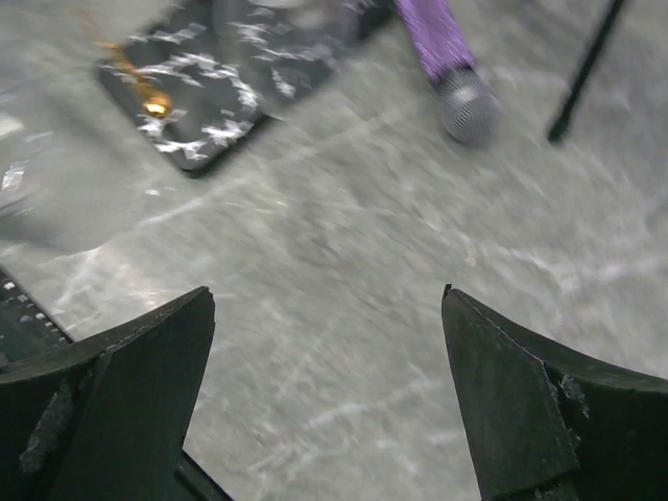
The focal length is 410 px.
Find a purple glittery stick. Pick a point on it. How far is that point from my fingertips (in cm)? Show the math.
Where the fingertips would meet: at (327, 299), depth ≈ 14.9 cm
Purple glittery stick: at (439, 42), depth ≈ 36.3 cm
Ahead = object depth − fingertip depth = 36.3 − 14.9 = 21.4 cm
Right of the fingertips ≈ 9.3 cm
Down from the fingertips ≈ -20.2 cm
Distance = √(ahead² + right² + down²) = √(21.4² + 9.3² + (-20.2)²) = 30.9 cm
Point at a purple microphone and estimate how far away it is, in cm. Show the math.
Position in the image: (470, 109)
Opposite edges: (427, 75), (473, 57)
Size in the image = √((473 − 427)² + (75 − 57)²) = 49 px
True size ≈ 4.1 cm
Distance = focal length × true size / size in the image = 410 × 4.1 / 49 = 34.3 cm
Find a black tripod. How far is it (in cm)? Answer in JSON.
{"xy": [557, 130], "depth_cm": 37.5}
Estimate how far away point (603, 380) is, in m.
0.068
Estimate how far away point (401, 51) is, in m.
0.399
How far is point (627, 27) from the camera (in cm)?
41.2
